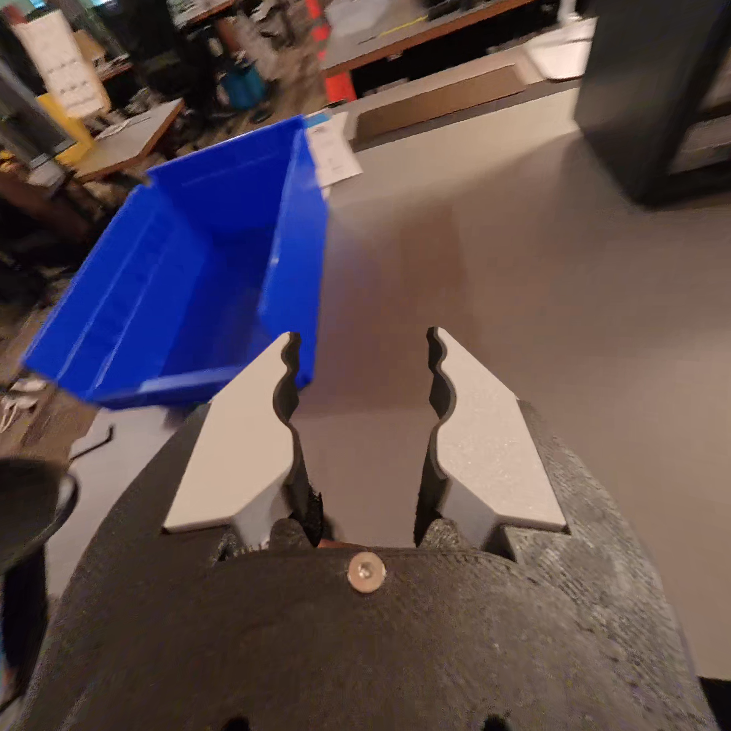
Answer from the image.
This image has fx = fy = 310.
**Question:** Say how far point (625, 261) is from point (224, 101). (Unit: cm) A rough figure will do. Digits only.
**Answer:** 481

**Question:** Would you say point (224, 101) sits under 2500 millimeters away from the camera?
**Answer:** no

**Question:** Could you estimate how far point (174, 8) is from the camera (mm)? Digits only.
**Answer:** 2730

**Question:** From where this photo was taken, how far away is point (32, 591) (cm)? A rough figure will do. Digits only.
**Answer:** 20

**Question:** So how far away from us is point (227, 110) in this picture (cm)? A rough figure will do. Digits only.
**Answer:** 353

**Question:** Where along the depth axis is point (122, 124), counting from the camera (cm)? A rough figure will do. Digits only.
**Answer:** 202

